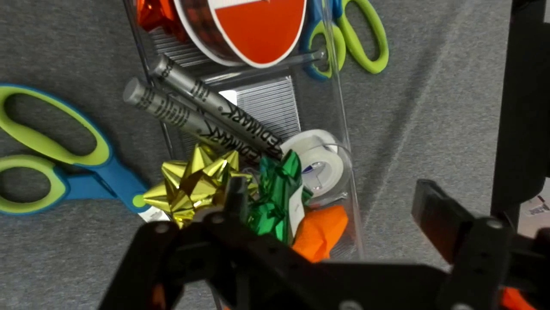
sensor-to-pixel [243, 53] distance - 187mm
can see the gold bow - yes
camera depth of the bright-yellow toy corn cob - bright-yellow toy corn cob not visible
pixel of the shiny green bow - [275, 206]
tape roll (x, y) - [319, 166]
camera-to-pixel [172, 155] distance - 253mm
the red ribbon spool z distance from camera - 196mm
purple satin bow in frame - no
